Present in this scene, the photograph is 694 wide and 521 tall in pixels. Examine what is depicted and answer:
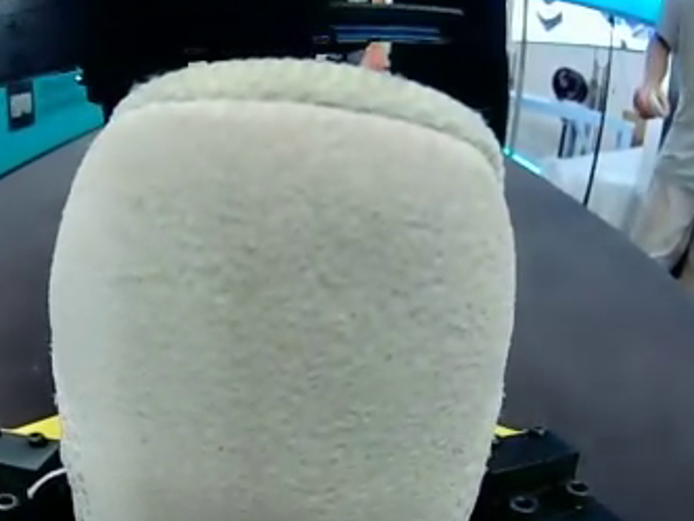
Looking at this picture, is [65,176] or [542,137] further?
[542,137]

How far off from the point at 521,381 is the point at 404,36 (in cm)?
15.6

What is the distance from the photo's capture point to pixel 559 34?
3304 mm

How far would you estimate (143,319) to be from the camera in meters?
0.041

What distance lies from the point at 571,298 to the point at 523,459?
9.00 inches

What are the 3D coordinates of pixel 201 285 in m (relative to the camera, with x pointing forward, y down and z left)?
(0.041, 0.002, 0.014)

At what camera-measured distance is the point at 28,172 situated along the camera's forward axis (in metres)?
0.367

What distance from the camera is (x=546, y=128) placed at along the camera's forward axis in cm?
326.9

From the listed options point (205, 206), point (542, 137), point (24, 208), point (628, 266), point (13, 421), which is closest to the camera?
point (205, 206)

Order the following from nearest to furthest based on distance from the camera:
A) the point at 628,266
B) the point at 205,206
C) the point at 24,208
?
the point at 205,206
the point at 24,208
the point at 628,266

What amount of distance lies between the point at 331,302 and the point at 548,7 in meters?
4.432

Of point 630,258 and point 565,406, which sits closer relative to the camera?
point 565,406

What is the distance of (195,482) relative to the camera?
0.135ft

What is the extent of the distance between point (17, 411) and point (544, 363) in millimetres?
235

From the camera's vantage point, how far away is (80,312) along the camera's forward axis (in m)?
0.044

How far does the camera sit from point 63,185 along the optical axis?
347mm

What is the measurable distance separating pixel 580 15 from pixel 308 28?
4110 millimetres

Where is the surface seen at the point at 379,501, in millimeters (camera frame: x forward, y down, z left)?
(45, 27, -5)

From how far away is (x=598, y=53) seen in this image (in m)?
2.959

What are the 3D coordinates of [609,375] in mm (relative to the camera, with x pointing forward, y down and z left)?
(197, 60, -139)

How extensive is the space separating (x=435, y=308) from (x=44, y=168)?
48.2 cm

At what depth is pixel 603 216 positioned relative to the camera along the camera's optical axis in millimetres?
1687

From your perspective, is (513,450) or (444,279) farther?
(513,450)
